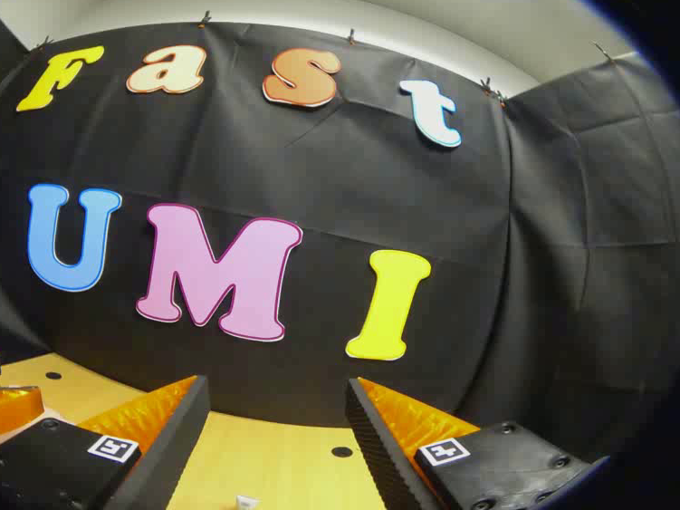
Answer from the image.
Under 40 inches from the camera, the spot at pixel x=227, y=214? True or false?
True.
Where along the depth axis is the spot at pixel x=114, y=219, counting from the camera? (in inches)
22.0 inches.
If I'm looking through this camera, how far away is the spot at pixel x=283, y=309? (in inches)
25.4 inches.
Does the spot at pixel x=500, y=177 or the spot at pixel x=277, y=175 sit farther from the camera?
The spot at pixel x=500, y=177.
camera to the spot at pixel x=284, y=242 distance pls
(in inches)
25.4 inches.
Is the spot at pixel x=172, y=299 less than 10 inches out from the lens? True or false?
False.
